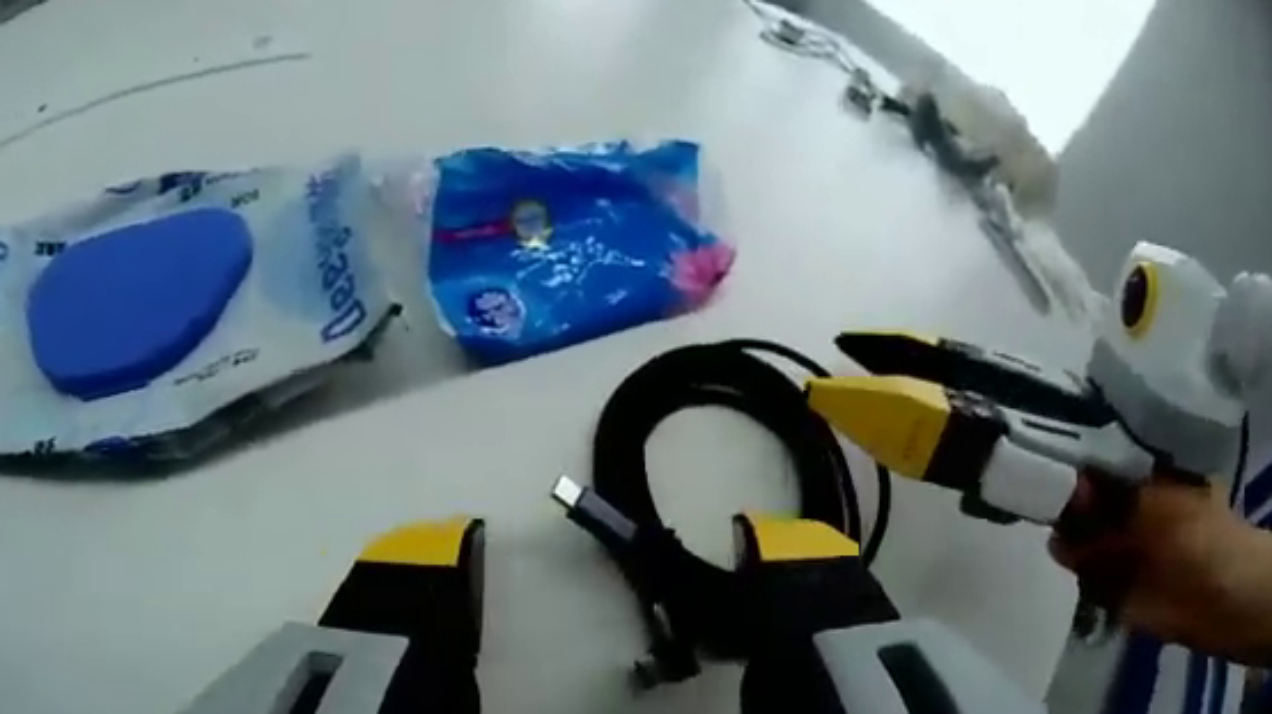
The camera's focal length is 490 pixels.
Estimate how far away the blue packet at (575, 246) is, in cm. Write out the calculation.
Actual size ≈ 7.7 cm
Edges: (551, 149), (598, 337)
Size in the image = √((598 − 551)² + (337 − 149)²) = 194 px
Depth = focal length × actual size / size in the image = 490 × 7.7 / 194 = 19.4 cm
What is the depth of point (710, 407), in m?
0.18
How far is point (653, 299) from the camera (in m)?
0.19
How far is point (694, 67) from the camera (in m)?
0.42
